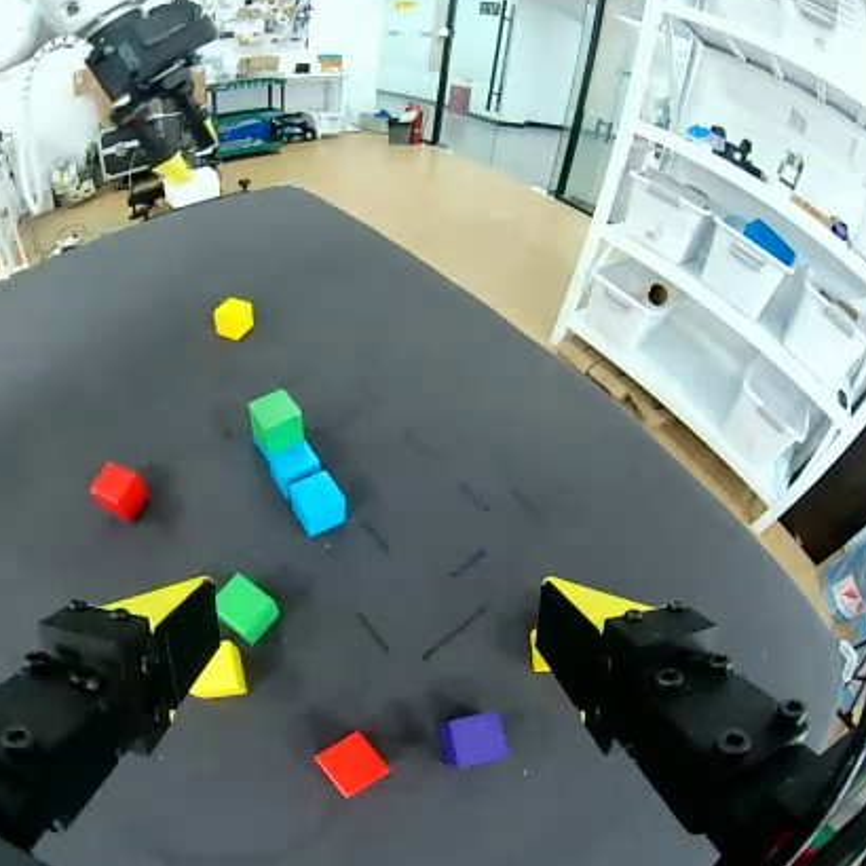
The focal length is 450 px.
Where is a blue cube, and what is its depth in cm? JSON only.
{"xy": [317, 497], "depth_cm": 30.3}
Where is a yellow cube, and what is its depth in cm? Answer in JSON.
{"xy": [233, 317], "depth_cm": 43.3}
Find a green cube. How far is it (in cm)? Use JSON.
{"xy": [246, 607], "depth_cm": 24.5}
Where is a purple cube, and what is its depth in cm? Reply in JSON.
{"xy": [472, 740], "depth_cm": 20.3}
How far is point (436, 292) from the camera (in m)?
0.543
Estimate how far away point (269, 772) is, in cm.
20.2
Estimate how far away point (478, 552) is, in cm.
31.8
